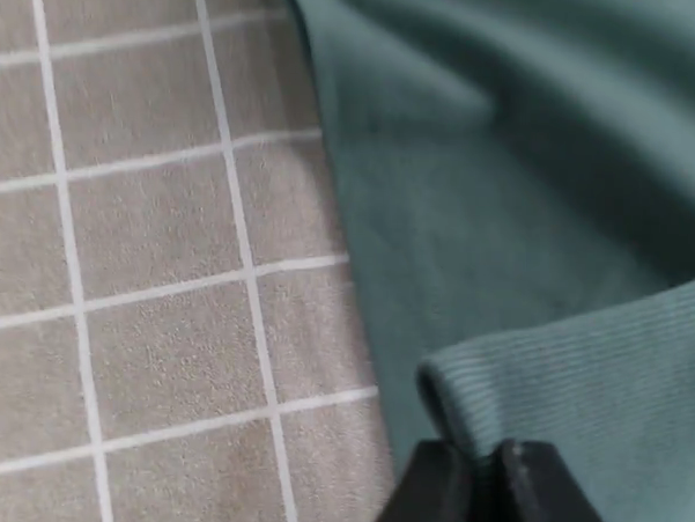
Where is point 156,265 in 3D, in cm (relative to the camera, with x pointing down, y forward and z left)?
(0.1, 30.4, 5.4)

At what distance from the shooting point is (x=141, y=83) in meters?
0.320

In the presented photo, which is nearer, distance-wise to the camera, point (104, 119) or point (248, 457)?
point (248, 457)

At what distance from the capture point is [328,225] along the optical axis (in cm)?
30.5

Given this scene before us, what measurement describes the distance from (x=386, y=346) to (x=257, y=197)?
0.191ft

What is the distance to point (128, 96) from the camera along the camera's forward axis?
31.9 centimetres

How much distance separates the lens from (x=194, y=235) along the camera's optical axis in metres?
0.305

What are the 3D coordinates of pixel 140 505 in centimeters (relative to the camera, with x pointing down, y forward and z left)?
(6.5, 28.6, 5.4)

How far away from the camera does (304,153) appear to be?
311 mm

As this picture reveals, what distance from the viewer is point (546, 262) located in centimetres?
29.6

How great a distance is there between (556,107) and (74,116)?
14.1 cm

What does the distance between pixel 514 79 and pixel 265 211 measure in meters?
0.082

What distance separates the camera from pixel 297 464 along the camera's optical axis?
0.286 m

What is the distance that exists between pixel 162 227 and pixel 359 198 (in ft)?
0.186

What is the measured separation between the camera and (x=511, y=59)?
0.303 metres

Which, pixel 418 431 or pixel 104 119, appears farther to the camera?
pixel 104 119

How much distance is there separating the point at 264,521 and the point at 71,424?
0.059 m

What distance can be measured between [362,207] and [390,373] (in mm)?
49

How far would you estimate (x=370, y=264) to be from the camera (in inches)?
11.78

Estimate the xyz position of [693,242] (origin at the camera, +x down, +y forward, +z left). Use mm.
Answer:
(-5, 288, -98)

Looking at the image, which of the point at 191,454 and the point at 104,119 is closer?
the point at 191,454
